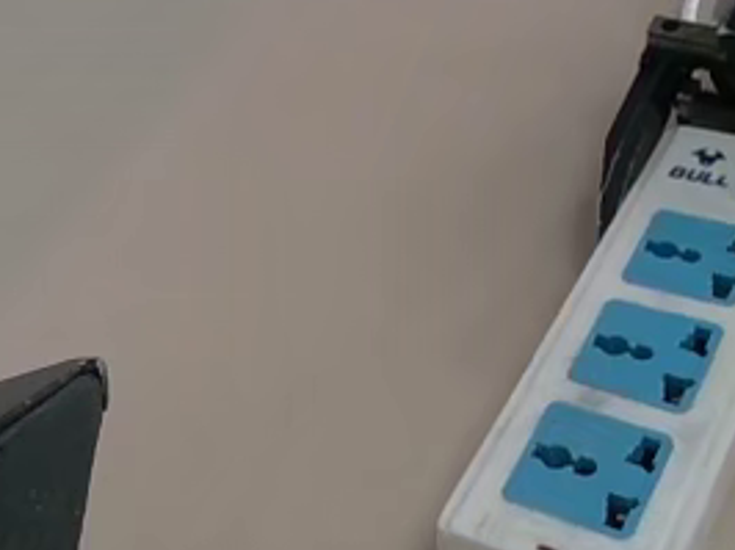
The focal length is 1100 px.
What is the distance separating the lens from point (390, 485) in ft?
1.02

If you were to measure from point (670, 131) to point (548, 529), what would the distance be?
0.15m

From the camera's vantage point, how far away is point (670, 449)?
0.26m

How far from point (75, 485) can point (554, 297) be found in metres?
0.28

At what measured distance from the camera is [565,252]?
370 mm

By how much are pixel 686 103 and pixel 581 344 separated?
108 mm

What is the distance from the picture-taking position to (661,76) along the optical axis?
35.7 cm

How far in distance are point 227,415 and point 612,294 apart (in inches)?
4.91

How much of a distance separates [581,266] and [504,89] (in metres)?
0.11

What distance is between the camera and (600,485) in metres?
0.26

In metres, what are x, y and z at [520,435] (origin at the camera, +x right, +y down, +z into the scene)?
(0.039, 0.041, 0.276)

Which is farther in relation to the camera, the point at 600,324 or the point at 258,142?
the point at 258,142

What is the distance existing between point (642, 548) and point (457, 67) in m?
0.27

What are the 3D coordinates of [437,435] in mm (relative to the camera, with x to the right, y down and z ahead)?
(21, 48, 322)

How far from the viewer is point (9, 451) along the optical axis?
7.7 cm

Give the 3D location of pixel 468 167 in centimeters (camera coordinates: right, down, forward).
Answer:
(3.8, -4.0, 41.4)

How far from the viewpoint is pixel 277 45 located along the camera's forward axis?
515mm

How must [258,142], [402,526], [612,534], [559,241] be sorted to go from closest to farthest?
[612,534] → [402,526] → [559,241] → [258,142]

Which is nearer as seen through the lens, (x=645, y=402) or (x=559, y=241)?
(x=645, y=402)

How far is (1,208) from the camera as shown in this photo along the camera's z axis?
0.46 m

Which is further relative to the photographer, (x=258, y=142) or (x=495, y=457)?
(x=258, y=142)

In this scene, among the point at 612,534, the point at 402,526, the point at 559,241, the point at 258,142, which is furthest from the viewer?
the point at 258,142

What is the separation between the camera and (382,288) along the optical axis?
14.74 inches
